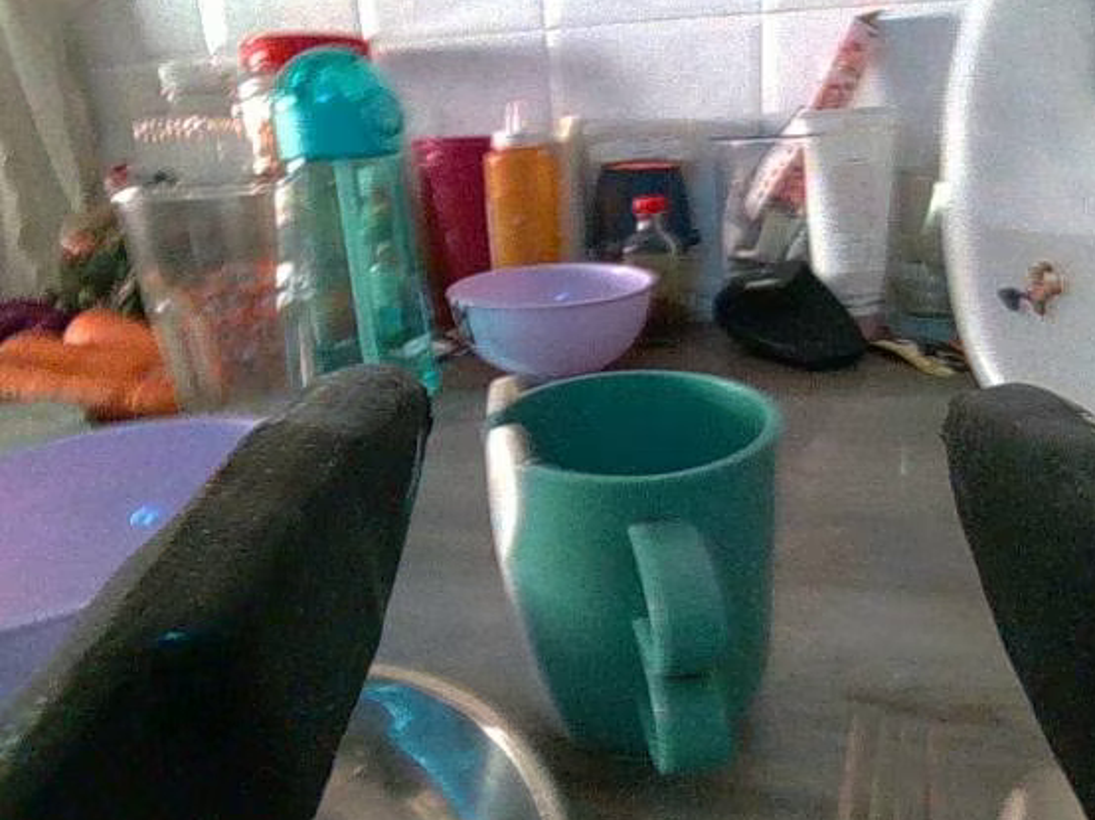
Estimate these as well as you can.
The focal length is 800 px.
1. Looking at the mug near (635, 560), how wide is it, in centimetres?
7.1
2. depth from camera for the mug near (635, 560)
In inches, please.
7.4
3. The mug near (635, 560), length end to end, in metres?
0.111
